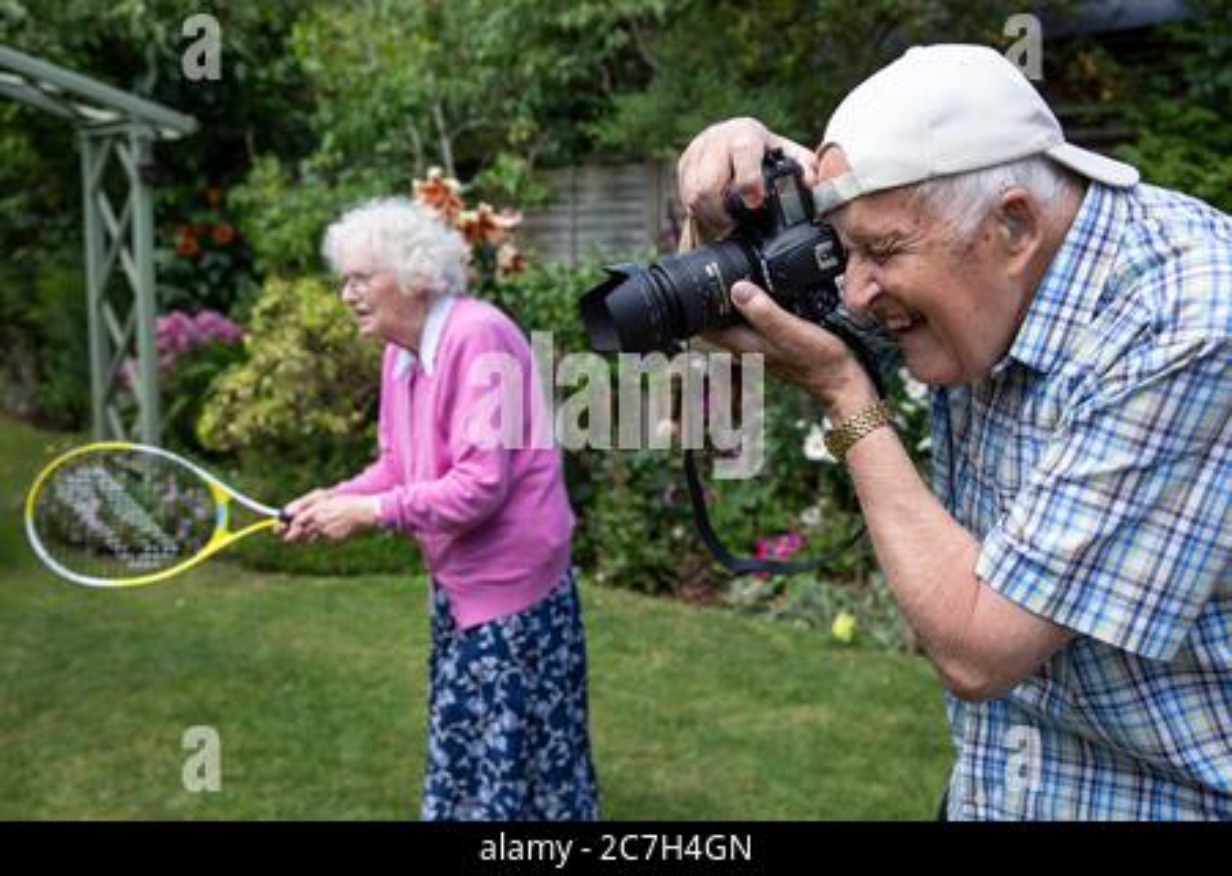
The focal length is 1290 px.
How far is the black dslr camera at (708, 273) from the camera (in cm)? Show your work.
Endpoints: (593, 349), (810, 193)
Real span: about 32.8 cm
Span in pixels = sqrt((810 - 593)^2 + (349 - 193)^2) = 267 px
Depth = focal length * real span / span in pixels = 1290 * 32.8 / 267 = 158.5 cm
